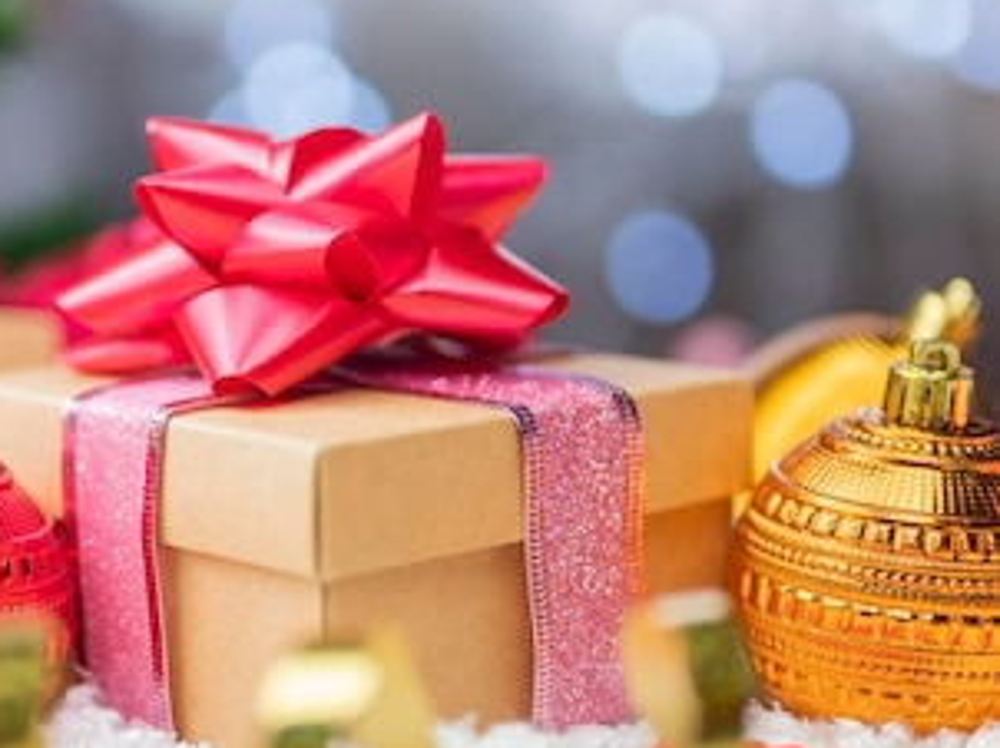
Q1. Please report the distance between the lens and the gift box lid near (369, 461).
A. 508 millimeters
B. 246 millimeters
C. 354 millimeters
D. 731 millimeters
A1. A

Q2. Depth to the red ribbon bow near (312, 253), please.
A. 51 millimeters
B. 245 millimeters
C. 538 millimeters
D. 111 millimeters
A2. C

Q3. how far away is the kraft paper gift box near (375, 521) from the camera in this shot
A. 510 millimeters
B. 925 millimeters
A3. A

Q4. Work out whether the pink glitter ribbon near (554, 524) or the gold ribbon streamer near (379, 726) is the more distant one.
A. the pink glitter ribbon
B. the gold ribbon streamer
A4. A

